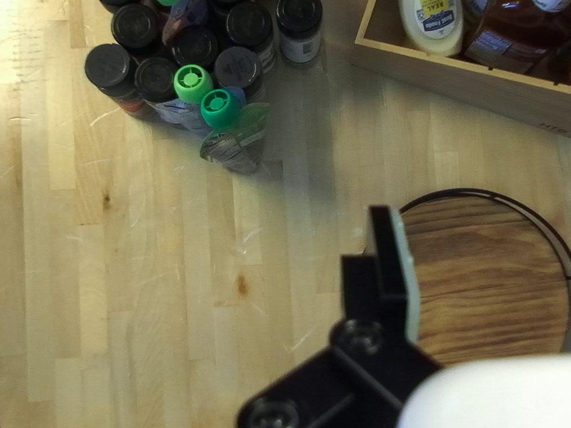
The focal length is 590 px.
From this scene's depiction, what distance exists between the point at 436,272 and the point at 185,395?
0.971 ft

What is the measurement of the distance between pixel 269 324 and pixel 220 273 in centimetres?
7.6

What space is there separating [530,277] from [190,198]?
37.4 centimetres

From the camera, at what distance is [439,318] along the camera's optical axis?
23.79 inches

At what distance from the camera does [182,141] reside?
65.8 cm

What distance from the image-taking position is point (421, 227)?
61.6cm

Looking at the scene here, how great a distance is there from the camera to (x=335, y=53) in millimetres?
661

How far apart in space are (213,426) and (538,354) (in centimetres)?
35.1

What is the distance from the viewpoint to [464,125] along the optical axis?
648 mm

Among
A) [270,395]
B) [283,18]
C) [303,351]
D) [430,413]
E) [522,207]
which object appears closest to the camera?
[430,413]

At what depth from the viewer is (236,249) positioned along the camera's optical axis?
2.116 feet

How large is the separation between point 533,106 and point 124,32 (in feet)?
1.339

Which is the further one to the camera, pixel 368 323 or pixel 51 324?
pixel 51 324

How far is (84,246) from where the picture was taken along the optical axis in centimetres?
65.1

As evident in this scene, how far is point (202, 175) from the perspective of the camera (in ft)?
2.145

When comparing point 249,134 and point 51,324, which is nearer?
point 249,134

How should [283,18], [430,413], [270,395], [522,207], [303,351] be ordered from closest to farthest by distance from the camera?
[430,413], [270,395], [283,18], [522,207], [303,351]

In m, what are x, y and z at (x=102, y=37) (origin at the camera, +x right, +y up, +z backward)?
(-0.201, 0.195, -0.672)

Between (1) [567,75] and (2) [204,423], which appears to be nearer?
(1) [567,75]

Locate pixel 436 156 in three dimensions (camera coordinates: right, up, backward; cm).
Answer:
(16.8, 6.3, -64.6)

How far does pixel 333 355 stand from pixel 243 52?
1.575ft

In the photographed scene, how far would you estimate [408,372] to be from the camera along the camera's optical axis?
9.5 centimetres

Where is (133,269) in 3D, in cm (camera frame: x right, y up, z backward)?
(-16.2, -6.0, -64.7)
